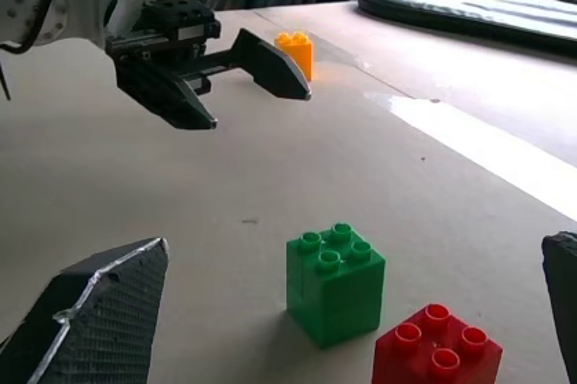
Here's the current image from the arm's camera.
Should the camera swing right or left to carry the red cube at column 437, row 364 away from the centre of the view?
A: right B: left
Answer:
B
Using column numbers that increase to the right, is the column of the green cube at column 333, row 267 the bigger number compared with the red cube at column 437, row 364?
A: no B: yes
Answer:
A
